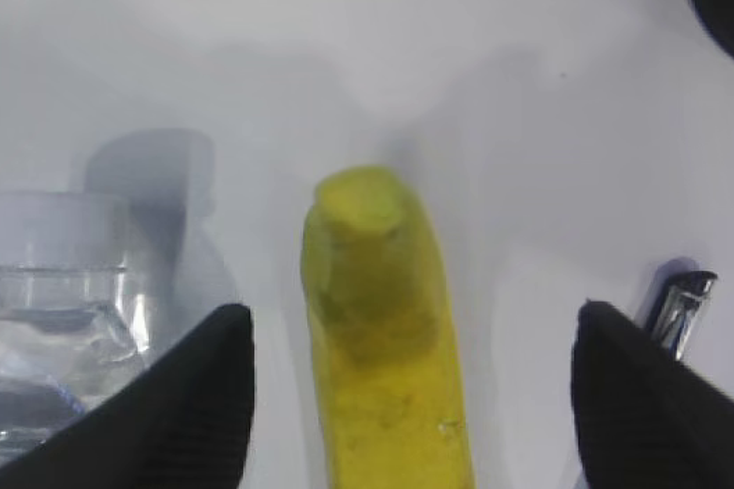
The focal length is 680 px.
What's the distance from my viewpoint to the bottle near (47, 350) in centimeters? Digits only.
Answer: 15.6
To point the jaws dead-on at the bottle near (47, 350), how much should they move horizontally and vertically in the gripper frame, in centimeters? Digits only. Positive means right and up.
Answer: (-8.3, -2.1)
